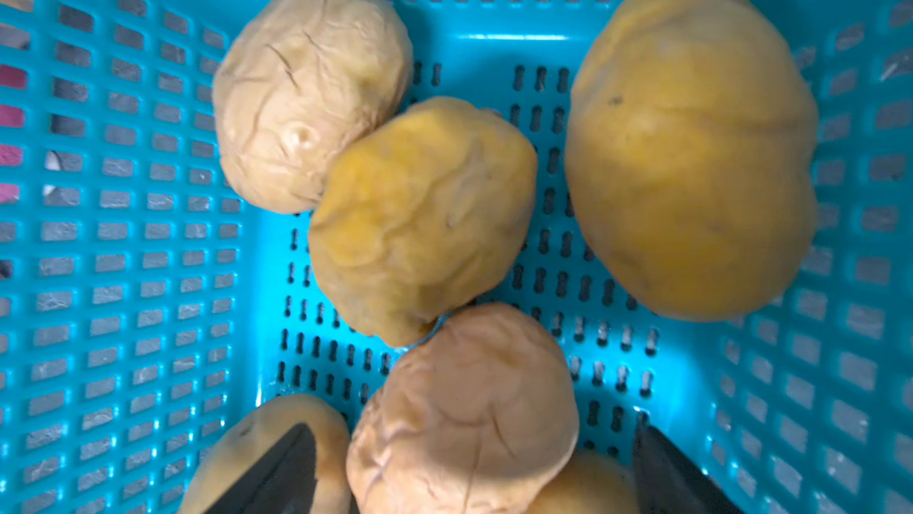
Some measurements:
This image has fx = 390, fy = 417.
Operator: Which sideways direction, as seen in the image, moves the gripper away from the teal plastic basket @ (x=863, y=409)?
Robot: left
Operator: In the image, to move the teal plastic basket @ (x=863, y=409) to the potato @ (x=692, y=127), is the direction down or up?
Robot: up
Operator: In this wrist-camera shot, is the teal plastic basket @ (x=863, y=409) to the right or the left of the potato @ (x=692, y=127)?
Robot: right
